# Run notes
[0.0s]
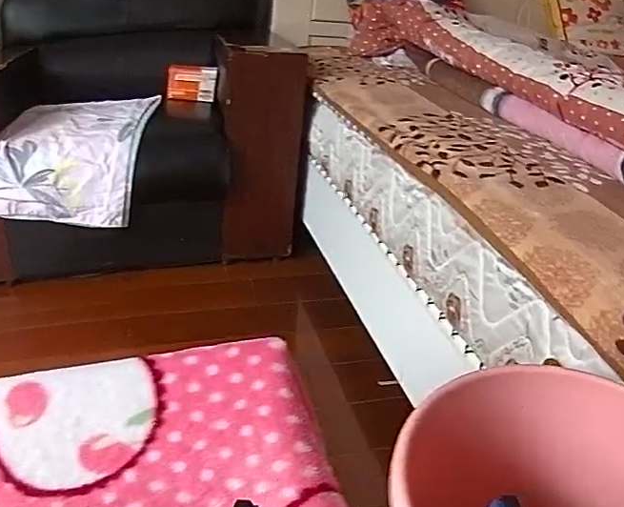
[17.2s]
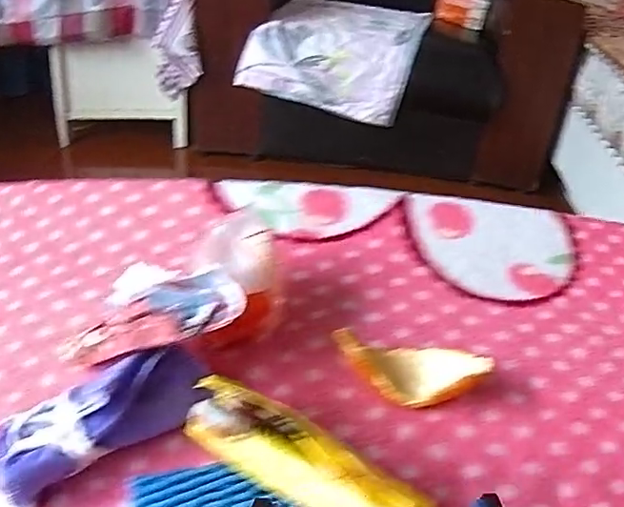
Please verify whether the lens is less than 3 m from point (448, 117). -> yep
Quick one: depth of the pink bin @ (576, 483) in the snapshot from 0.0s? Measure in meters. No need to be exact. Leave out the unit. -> 0.4
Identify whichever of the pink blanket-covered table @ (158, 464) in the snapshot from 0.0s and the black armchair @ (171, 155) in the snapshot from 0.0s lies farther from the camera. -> black armchair
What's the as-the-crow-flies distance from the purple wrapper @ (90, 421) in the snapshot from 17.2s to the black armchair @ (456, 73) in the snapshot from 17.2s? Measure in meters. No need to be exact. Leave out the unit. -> 1.3
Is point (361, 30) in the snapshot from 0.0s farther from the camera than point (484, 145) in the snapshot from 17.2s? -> yep
